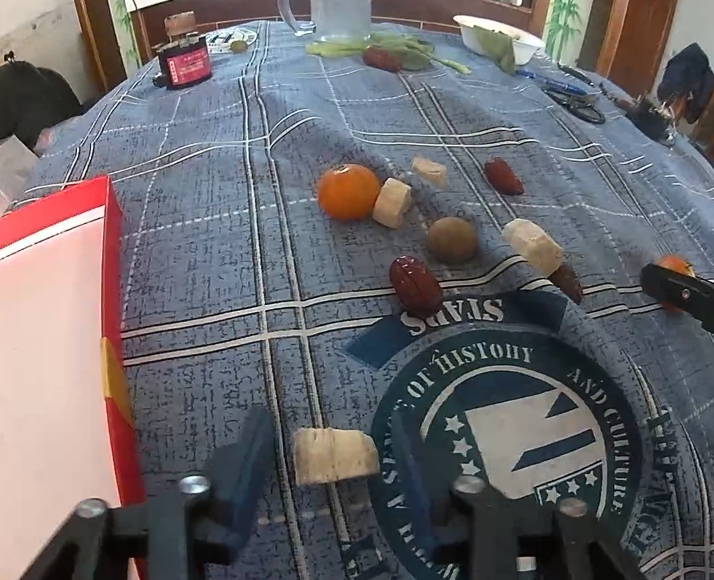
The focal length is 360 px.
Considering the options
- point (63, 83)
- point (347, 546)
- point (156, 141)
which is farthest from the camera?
point (63, 83)

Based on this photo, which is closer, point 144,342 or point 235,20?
point 144,342

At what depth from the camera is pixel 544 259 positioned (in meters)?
0.155

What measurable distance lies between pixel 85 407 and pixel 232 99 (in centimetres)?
28.4

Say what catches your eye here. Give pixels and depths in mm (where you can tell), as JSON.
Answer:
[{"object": "pale chunk", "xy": [334, 455], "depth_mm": 97}, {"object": "red box", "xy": [115, 290]}]

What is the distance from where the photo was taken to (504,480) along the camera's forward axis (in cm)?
11.2

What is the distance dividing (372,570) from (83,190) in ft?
0.798

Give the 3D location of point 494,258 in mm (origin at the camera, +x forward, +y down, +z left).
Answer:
(164, -16, -66)

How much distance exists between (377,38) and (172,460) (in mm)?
510

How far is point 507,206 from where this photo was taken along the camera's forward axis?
0.212 metres

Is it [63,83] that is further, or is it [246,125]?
[63,83]

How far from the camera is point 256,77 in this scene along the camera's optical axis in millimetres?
294

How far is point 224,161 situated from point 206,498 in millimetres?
213

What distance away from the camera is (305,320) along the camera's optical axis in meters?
0.151

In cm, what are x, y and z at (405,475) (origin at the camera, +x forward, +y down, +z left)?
(8.7, 4.9, -1.4)

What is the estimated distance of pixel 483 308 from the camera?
0.161 metres

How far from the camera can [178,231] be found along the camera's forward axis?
18.3 centimetres

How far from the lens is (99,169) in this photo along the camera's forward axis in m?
0.225
